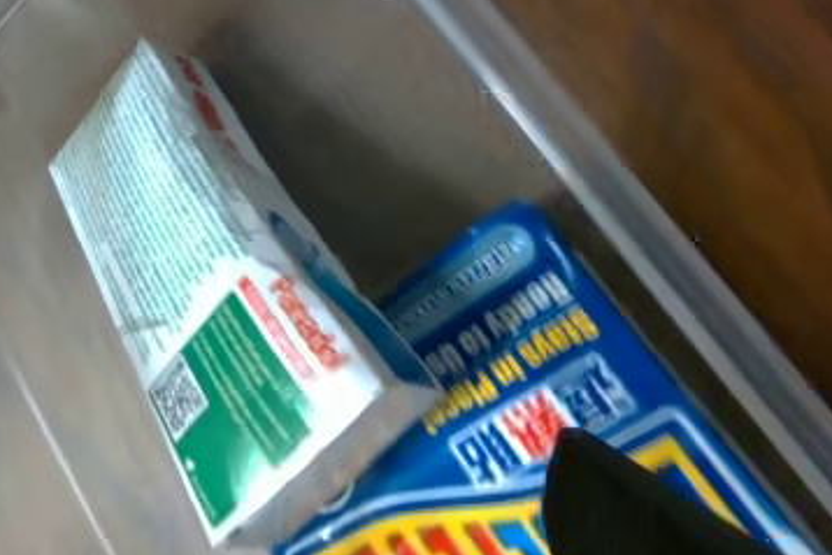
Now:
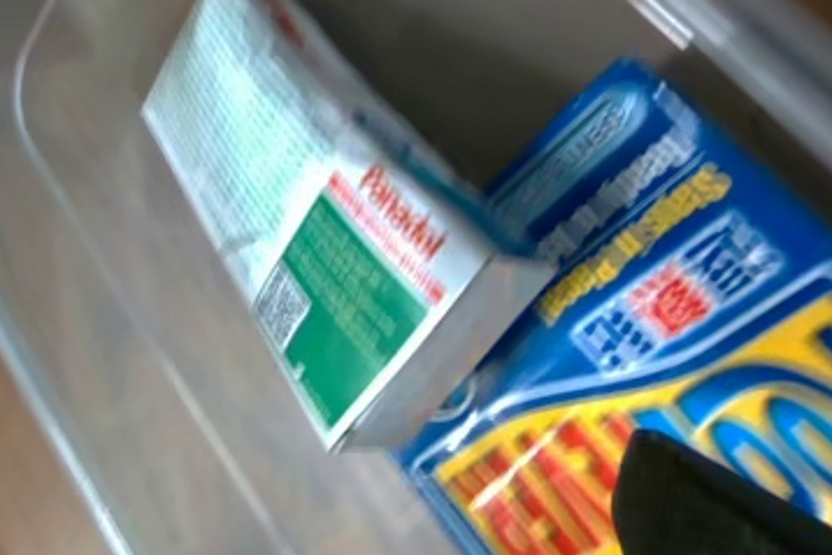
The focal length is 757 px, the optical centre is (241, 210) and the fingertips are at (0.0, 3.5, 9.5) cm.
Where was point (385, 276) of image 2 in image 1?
[289, 383]
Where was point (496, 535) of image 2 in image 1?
out of view
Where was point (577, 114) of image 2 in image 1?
[472, 243]
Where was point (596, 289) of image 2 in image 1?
[477, 405]
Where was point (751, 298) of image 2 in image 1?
[607, 432]
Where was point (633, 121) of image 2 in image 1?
[520, 260]
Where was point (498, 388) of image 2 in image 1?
[377, 488]
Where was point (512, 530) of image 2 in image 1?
out of view
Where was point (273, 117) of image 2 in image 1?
[190, 206]
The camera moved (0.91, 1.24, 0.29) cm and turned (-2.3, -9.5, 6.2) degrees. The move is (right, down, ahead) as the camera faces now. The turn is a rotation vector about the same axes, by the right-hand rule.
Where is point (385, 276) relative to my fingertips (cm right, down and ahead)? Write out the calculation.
In image 1: (289, 383)
Lens distortion: small
Corrected for the turn = (289, 383) rotated by (2.3, 9.5, -6.2) degrees = (434, 342)
Shift in y = 342 - 276 = 66 px
Pixels from centre = 342 - 210 = 132 px
Depth = (focal length * move down - pixels from centre * move ahead) / shift = (757 * 1.24 - 132 * 0.29) / 66 = (938.68 - 38.28) / 66 = 900.4 / 66 = 13.6 cm
Right of the camera = (x - centre x) * depth / focal length = (385 - 241) * 13.6 / 757 = 2.6 cm
Down from the camera = (y - centre y) * depth / focal length = (276 - 210) * 13.6 / 757 = 1.2 cm
Offset = (right, down, depth) - fingertips = (2.6, 1.2, 13.6) - (0.0, 3.5, 9.5) = (2.6, -2.3, 4.1) cm
Would the fingertips close on that exact spot? no
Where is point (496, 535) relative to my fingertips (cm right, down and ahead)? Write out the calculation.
In image 1: out of view, so can't triangulate
Estimated depth ~ 16.3 cm
Right of the camera = (x - centre x) * depth / focal length = (496 - 241) * 16.3 / 757 = 5.5 cm
Down from the camera = (y - centre y) * depth / focal length = (535 - 210) * 16.3 / 757 = 7.0 cm
Offset = (right, down, depth) - fingertips = (5.5, 7.0, 16.3) - (0.0, 3.5, 9.5) = (5.5, 3.5, 6.8) cm
Would the fingertips close on that exact spot? no
